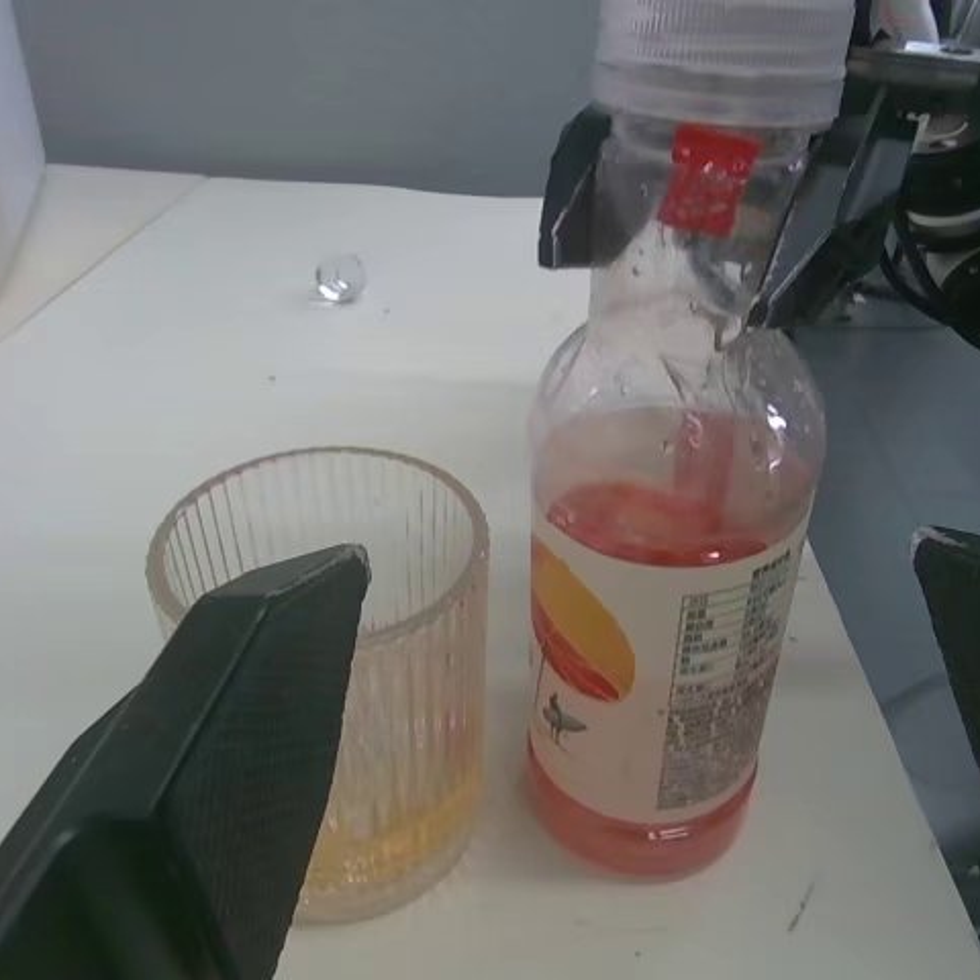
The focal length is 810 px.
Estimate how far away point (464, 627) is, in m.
0.170
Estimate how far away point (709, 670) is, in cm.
17.1
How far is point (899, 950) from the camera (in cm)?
19.5
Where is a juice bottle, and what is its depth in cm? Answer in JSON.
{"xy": [676, 417], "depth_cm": 15.2}
